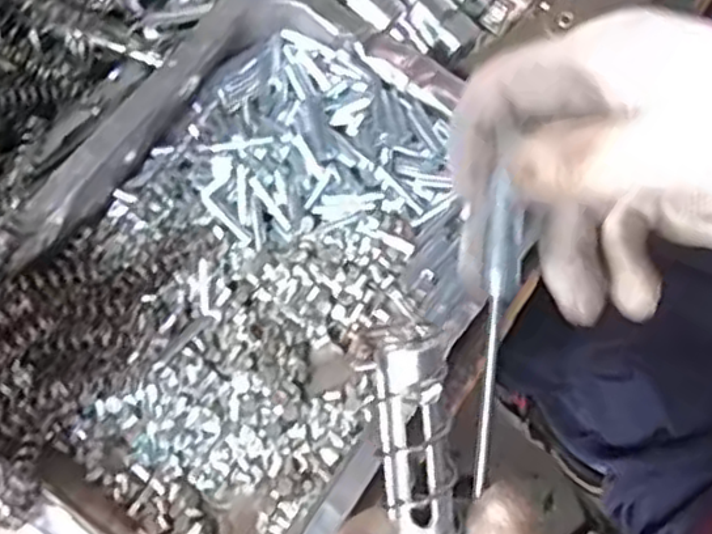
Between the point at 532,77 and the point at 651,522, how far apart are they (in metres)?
0.378

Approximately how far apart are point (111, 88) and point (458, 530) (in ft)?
0.844

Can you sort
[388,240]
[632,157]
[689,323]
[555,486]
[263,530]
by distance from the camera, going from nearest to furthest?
[632,157] → [263,530] → [388,240] → [689,323] → [555,486]

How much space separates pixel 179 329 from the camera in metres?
0.368

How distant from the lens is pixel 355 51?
0.399m

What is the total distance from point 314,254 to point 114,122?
4.14 inches

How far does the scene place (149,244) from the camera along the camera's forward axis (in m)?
0.374

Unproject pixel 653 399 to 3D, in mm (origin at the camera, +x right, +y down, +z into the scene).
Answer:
(185, 82, 518)

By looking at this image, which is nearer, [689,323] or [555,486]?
[689,323]

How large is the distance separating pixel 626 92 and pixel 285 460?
0.638 ft

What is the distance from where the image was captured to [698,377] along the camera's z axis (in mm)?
494

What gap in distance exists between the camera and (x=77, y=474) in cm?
34.3

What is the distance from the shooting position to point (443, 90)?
15.33 inches

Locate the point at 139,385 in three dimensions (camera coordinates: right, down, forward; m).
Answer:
(-0.091, 0.050, 0.358)

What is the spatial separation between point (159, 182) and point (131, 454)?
12.0 centimetres

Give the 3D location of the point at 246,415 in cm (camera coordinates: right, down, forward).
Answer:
(-4.6, 6.2, 35.3)

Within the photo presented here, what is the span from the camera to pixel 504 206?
24.9 centimetres

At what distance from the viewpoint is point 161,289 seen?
14.60 inches

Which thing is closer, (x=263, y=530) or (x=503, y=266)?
(x=503, y=266)

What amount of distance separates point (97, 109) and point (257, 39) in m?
0.084

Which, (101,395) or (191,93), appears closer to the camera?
(101,395)

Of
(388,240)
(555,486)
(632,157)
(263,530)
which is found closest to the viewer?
(632,157)

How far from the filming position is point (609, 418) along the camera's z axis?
1.818 ft
